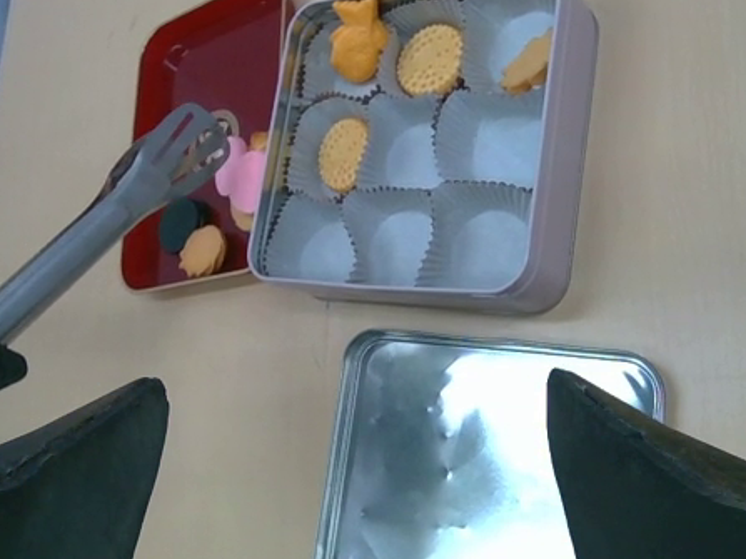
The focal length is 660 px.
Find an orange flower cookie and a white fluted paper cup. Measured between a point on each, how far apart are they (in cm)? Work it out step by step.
Orange flower cookie: at (357, 42), depth ~ 41.3 cm
White fluted paper cup: at (491, 134), depth ~ 38.1 cm
Offset in the image plane ~ 10.2 cm
Depth offset = 41.3 - 38.1 = 3.2 cm
Distance = sqrt(offset in the image plane**2 + depth offset**2) = sqrt(10.2**2 + 3.2**2) = 10.7 cm
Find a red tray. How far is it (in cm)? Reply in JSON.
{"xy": [212, 59], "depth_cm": 55.2}
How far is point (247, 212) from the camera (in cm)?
45.6
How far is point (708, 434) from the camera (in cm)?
30.1
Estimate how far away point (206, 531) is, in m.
0.46
